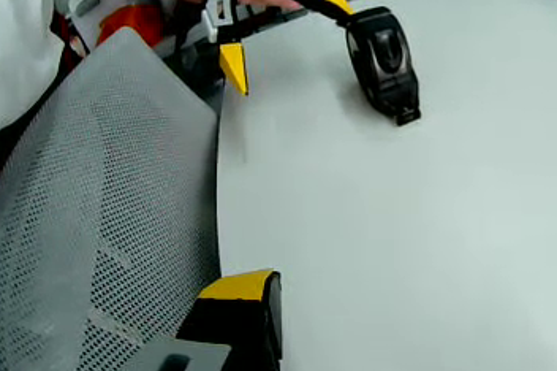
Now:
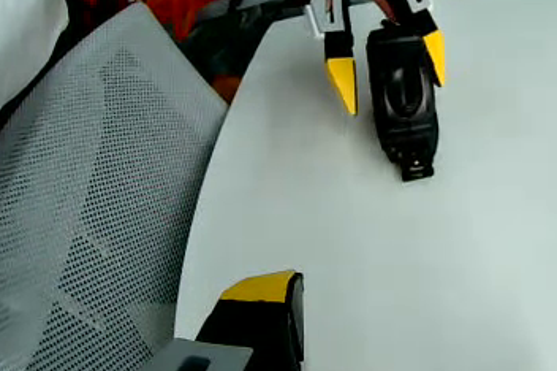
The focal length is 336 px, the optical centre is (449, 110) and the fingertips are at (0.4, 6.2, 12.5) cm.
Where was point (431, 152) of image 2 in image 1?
[416, 100]
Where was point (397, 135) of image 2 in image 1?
[387, 90]
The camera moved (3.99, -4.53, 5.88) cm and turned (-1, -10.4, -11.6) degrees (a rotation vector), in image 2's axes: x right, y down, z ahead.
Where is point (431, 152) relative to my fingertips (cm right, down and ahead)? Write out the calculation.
In image 1: (416, 100)
Lens distortion: small
Corrected for the turn = (416, 100) rotated by (1, 10.4, 11.6) degrees = (480, 94)
Disparity in y = 94 - 152 = -58 px
Pixels from centre = 94 - 110 = -16 px
Depth = (focal length · move down - pixels from centre · move ahead) / disparity = (336 · (-4.53) - (-16) · 5.88) / (-58) = (-1522.08 - (-94.08)) / (-58) = -1428 / (-58) = 24.6 cm
Right of the camera = (x - centre x) · depth / focal length = (431 - 449) · 24.6 / 336 = -1.3 cm
Down from the camera = (y - centre y) · depth / focal length = (152 - 110) · 24.6 / 336 = 3.1 cm
Offset = (right, down, depth) - fingertips = (-1.3, 3.1, 24.6) - (0.4, 6.2, 12.5) = (-1.7, -3.1, 12.1) cm
Would closing now pinch that exact spot? no
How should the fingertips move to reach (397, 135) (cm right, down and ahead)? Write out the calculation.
In image 1: (387, 90)
Lens distortion: small
Corrected for the turn = (387, 90) rotated by (1, 10.4, 11.6) degrees = (454, 79)
Disparity in x = 454 - 397 = 57 px
Pixels from centre = 454 - 449 = 5 px
Depth = (focal length · move right - pixels from centre · move ahead) / disparity = (336 · 3.99 - 5 · 5.88) / 57 = (1340.64 - 29.4) / 57 = 1311.24 / 57 = 23.0 cm
Right of the camera = (x - centre x) · depth / focal length = (397 - 449) · 23.0 / 336 = -3.6 cm
Down from the camera = (y - centre y) · depth / focal length = (135 - 110) · 23.0 / 336 = 1.7 cm
Offset = (right, down, depth) - fingertips = (-3.6, 1.7, 23.0) - (0.4, 6.2, 12.5) = (-4.0, -4.5, 10.5) cm
Would closing now pinch that exact spot? no
